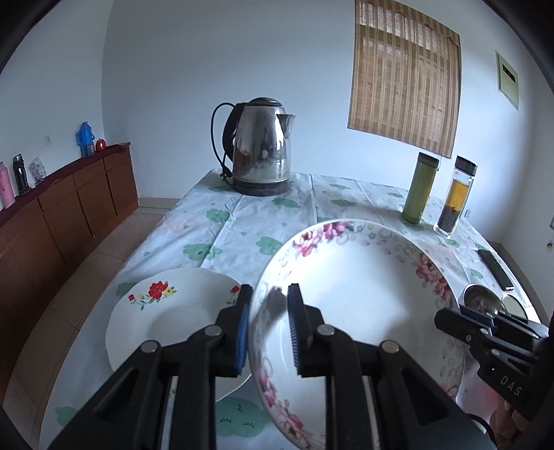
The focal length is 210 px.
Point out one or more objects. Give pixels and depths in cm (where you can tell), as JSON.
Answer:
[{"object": "green flask", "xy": [421, 189], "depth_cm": 43.0}, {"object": "brown sideboard", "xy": [69, 208]}, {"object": "glass tea bottle", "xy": [455, 199]}, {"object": "steel kettle", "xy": [263, 149], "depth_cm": 49.0}, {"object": "steel bowl", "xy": [481, 299]}, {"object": "dark remote", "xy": [495, 270]}]

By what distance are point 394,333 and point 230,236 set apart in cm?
30.5

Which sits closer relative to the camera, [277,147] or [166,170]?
[277,147]

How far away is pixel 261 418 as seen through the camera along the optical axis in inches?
5.57

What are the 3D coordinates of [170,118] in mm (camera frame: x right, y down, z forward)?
(-924, -1097, 1579)

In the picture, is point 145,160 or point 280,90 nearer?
point 280,90

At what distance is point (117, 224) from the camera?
1773mm

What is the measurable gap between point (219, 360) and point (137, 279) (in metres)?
0.269

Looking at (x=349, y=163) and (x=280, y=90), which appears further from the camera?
(x=349, y=163)

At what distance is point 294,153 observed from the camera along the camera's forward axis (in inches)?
66.67

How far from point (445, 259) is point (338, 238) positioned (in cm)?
38.1

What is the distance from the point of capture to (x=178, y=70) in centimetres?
130.8

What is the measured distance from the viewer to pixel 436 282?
0.457 feet

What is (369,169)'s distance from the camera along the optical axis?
1.676 m

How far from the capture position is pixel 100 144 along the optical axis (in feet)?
4.749

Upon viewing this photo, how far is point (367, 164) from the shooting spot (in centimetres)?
165.6

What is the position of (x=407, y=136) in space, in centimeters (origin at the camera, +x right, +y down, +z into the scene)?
(123.4, -90.6, 146.5)

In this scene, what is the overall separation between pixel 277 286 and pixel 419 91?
216.2 cm
